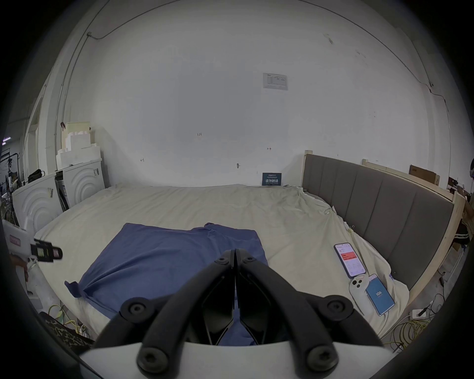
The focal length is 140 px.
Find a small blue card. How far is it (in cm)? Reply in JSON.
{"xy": [269, 178], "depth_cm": 125.1}
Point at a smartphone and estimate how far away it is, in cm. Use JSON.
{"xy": [351, 262], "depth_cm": 33.6}
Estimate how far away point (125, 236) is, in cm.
46.5
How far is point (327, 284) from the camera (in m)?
0.295
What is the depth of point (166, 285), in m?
0.303
